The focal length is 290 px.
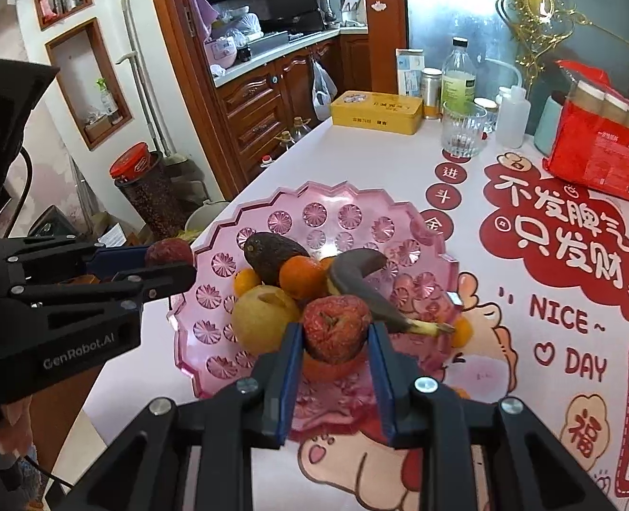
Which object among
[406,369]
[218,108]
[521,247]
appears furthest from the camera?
[218,108]

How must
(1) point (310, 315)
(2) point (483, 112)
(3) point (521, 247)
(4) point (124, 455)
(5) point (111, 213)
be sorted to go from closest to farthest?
(4) point (124, 455) < (1) point (310, 315) < (3) point (521, 247) < (2) point (483, 112) < (5) point (111, 213)

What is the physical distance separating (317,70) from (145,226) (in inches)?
54.47

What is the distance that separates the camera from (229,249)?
1.073ft

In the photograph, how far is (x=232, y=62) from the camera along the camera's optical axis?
112.2 cm

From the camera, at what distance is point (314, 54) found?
5.060 feet

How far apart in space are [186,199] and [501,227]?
55.63 inches

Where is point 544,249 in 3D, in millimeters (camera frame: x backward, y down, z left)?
(-306, -8, -311)

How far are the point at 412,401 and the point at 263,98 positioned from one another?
5.165ft

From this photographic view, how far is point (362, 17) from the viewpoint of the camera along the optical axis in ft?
5.683

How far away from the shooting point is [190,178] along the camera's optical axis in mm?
1336

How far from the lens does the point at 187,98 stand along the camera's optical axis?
976mm

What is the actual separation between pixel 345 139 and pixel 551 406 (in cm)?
54.7

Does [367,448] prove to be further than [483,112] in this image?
No

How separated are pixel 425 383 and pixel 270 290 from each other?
0.206 meters

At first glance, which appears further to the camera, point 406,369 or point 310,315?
point 310,315

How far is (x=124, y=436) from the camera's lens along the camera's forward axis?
5.3cm

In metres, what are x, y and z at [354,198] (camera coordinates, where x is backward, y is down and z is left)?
(-0.331, -0.066, -0.046)

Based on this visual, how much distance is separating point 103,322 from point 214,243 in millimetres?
242

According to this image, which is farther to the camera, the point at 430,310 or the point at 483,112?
the point at 483,112

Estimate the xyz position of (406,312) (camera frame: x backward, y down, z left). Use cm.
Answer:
(-26.2, 5.5, -8.7)

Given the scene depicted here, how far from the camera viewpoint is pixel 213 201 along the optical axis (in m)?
1.440

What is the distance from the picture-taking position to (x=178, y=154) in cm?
127.6
